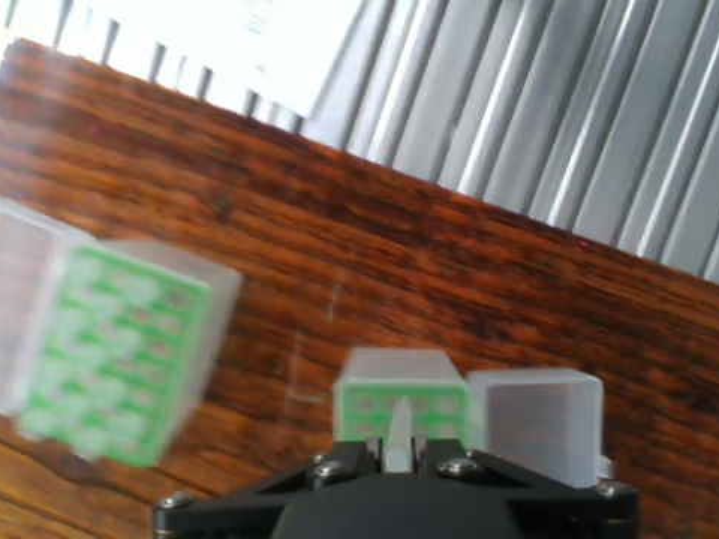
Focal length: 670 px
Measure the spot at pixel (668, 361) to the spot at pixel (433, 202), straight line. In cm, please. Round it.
24

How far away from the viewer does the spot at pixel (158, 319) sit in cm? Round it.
44

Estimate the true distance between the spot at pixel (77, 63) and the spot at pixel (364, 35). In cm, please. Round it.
23

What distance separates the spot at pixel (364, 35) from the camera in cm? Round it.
55

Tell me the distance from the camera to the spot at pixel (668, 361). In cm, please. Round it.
56

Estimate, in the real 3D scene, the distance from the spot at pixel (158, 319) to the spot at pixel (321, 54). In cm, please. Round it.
25

